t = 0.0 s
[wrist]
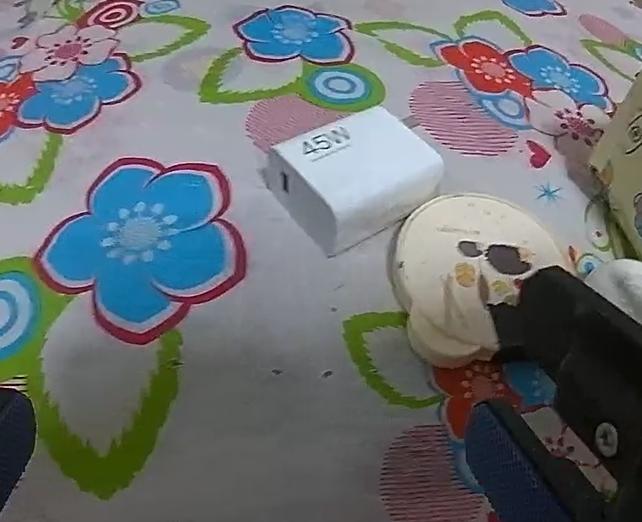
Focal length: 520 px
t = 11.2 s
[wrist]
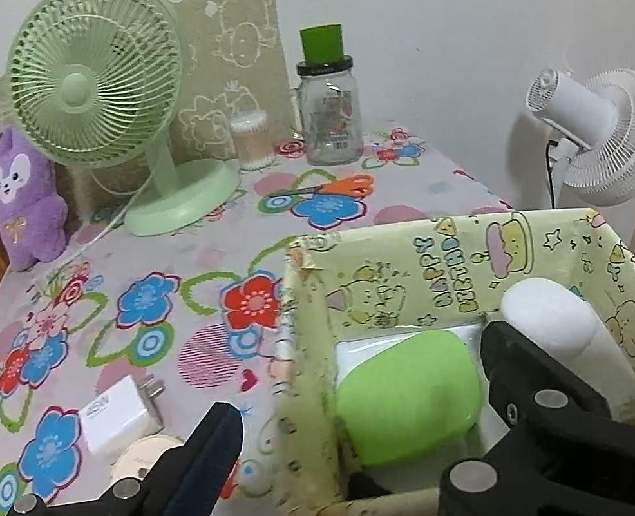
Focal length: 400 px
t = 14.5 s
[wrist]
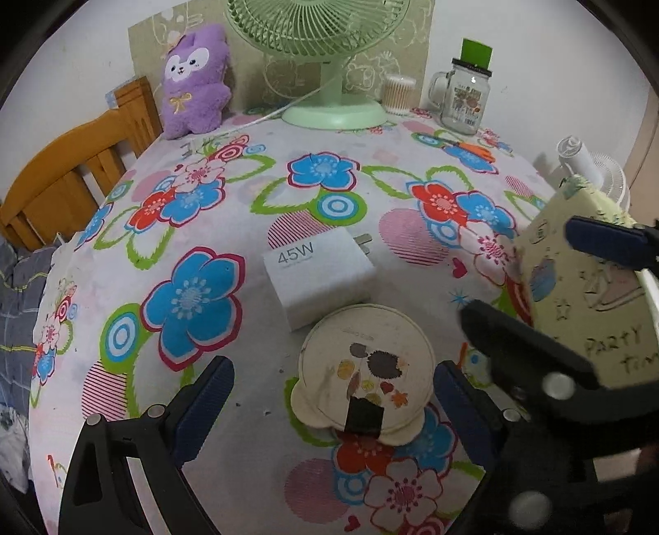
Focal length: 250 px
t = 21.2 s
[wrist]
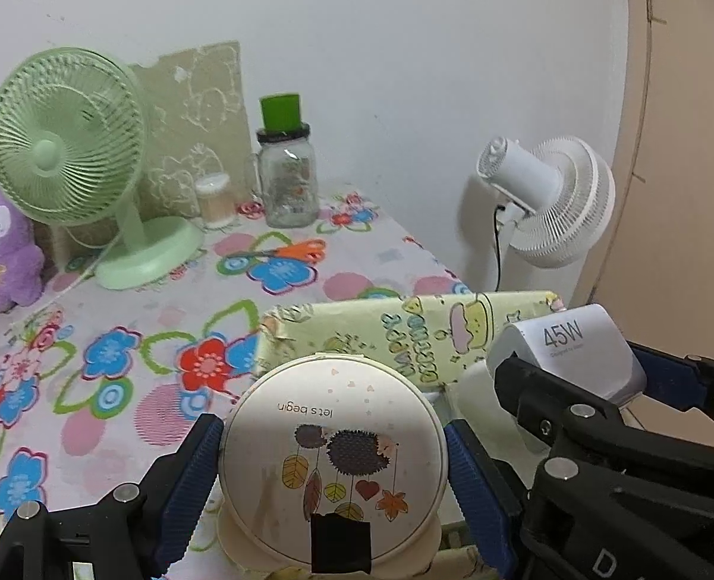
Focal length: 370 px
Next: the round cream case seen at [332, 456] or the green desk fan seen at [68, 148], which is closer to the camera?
round cream case
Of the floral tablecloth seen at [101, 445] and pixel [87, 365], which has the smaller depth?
floral tablecloth seen at [101, 445]
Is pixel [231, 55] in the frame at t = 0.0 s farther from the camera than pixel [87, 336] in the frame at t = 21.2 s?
Nope
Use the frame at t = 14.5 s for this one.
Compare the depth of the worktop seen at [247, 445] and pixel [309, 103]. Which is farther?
pixel [309, 103]
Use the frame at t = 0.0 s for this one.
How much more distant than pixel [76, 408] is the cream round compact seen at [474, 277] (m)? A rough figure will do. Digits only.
0.03
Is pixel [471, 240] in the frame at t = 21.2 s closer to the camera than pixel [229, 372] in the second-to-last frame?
Nope
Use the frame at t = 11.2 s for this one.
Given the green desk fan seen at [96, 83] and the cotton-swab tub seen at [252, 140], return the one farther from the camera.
cotton-swab tub
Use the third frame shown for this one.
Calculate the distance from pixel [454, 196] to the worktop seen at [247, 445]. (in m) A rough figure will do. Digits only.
0.27
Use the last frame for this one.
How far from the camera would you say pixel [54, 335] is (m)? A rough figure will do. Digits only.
0.34
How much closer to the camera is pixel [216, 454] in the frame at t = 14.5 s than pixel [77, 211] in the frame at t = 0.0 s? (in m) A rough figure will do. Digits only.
0.10
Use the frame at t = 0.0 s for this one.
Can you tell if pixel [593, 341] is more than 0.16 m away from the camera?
Nope
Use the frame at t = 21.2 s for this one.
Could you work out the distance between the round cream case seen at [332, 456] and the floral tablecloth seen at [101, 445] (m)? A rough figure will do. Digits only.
0.26
